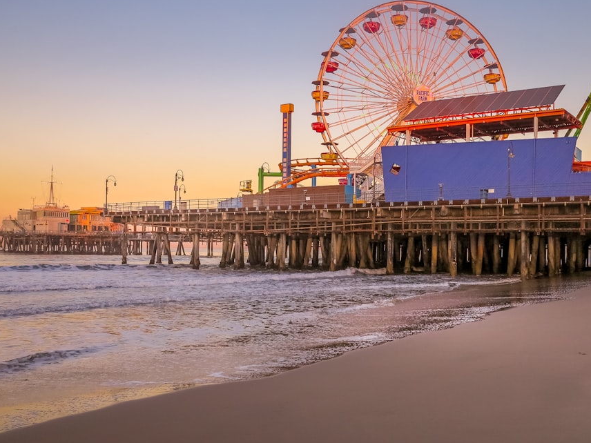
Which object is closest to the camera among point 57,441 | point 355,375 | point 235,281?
point 57,441

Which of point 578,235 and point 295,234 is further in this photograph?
point 295,234

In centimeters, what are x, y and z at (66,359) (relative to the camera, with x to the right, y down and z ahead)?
(-332, 200, 803)

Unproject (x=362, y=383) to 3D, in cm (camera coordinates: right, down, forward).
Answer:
(68, 163, 550)

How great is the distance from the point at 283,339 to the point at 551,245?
22.8 meters

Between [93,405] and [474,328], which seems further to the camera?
[474,328]

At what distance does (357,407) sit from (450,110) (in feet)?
121

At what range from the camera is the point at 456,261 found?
31.7 meters

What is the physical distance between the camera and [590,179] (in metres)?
31.8

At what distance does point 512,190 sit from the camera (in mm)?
33728

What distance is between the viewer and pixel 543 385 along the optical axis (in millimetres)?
4933

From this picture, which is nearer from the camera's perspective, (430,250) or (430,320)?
(430,320)

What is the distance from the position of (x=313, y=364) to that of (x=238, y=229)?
3441cm

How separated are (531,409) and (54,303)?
50.8 feet

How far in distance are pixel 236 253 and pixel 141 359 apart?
32.4 meters

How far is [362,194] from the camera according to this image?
4296 cm

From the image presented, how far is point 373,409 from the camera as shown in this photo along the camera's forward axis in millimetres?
4480

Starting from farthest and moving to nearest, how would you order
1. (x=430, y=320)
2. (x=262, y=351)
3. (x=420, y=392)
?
1. (x=430, y=320)
2. (x=262, y=351)
3. (x=420, y=392)

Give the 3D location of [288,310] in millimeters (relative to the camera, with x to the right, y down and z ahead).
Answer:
(-172, 2366, 14595)

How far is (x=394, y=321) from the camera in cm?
1153

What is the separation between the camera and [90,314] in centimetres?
1382

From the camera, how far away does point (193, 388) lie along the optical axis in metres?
5.56

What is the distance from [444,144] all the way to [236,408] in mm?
33487
